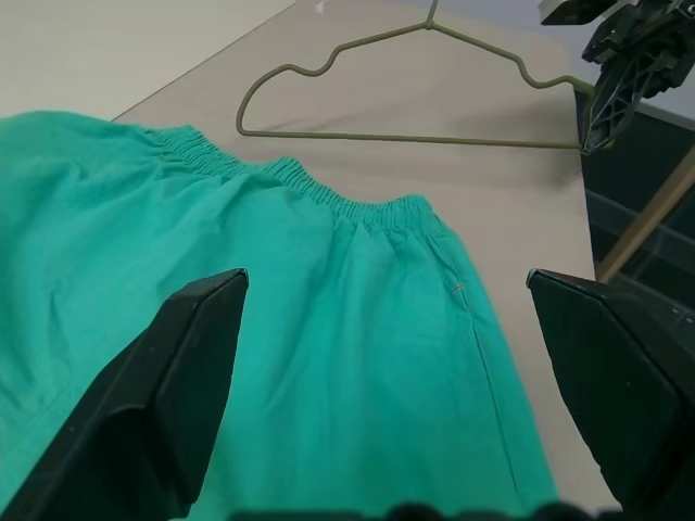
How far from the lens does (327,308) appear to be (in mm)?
220

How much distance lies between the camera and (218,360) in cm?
8.4

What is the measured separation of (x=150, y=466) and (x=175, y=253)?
169 millimetres

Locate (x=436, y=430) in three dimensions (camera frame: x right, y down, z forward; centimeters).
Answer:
(3.9, 7.2, 18.3)

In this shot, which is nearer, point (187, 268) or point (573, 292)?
point (573, 292)

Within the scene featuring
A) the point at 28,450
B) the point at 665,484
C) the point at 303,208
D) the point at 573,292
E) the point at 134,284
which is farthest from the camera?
the point at 303,208

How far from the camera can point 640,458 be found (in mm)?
66

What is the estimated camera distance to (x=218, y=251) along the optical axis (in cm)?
22.5

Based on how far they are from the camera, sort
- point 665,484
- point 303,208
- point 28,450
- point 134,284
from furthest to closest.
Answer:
point 303,208 > point 134,284 > point 28,450 > point 665,484

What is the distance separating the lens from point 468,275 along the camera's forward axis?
0.786 ft

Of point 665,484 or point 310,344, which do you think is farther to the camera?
point 310,344

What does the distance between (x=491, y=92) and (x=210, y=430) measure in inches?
18.04

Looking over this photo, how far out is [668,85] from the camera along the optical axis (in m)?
0.285

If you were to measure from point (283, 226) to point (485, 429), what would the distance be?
147mm

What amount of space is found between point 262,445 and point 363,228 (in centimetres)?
13.8

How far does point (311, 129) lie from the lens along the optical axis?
356 mm

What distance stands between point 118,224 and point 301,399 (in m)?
0.146

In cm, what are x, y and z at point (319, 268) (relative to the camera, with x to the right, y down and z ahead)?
(-1.4, 0.3, 23.5)

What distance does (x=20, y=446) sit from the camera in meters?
0.159

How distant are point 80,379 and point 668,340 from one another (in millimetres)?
198

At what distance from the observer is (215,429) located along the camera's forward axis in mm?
82

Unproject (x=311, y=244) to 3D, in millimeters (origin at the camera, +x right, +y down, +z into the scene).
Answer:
(-19, -10, 243)

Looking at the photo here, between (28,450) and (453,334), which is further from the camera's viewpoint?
(453,334)
